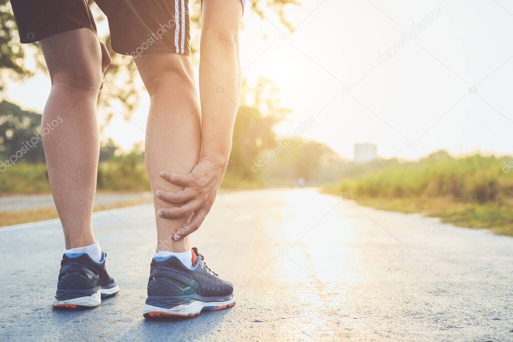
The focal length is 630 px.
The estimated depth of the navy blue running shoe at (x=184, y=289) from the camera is 1.3 meters.
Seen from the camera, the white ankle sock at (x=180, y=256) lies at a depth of 1.3 meters.
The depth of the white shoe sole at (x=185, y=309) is 1.3 meters.
